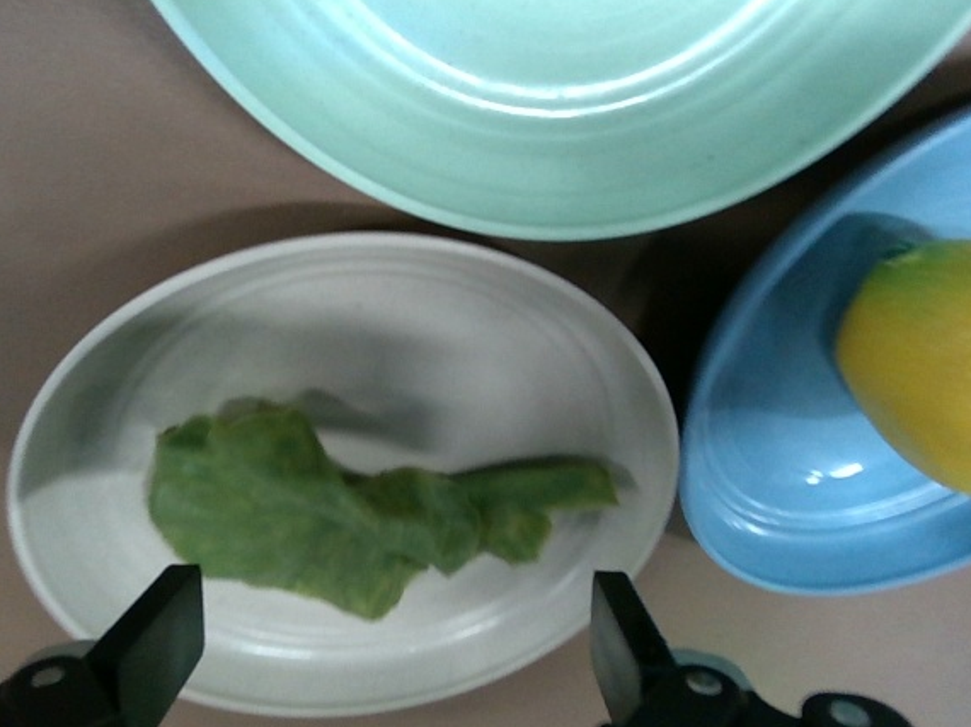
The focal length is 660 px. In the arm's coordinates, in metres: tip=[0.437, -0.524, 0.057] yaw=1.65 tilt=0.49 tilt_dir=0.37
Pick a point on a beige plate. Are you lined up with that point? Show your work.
Beige plate: pixel (96, 431)
Spot straight below the gripper: (378, 451)
Error right in the image ≈ -0.078 m
Error up in the image ≈ 0.025 m
Image right, in the arm's axes = (cos(yaw), sin(yaw)) = (cos(1.65), sin(1.65)) = (-0.079, 0.997)
Image up, in the arm's axes = (-sin(yaw), cos(yaw)) = (-0.997, -0.079)
Move = error right × image right + error up × image up = -0.078 × (-0.079, 0.997) + 0.025 × (-0.997, -0.079) = (-0.019, -0.080) m
Goal = tip + move = (0.437, -0.524) + (-0.019, -0.080) = (0.418, -0.604) m
Distance to move = √((-0.019)² + (-0.080)²) = 0.082 m
Lined up (within 0.02 m)? 0.082 ≥ 0.02, so no
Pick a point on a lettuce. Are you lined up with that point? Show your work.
Lettuce: pixel (334, 518)
Spot straight below the gripper: (378, 451)
Error right in the image ≈ -0.016 m
Error up in the image ≈ -0.011 m
Image right, in the arm's axes = (cos(yaw), sin(yaw)) = (cos(1.65), sin(1.65)) = (-0.079, 0.997)
Image up, in the arm's axes = (-sin(yaw), cos(yaw)) = (-0.997, -0.079)
Move = error right × image right + error up × image up = -0.016 × (-0.079, 0.997) + (-0.011) × (-0.997, -0.079) = (0.012, -0.015) m
Goal = tip + move = (0.437, -0.524) + (0.012, -0.015) = (0.449, -0.539) m
Distance to move = √(0.012² + (-0.015)²) = 0.019 m
Lined up (within 0.02 m)? 0.019 < 0.02, so yes
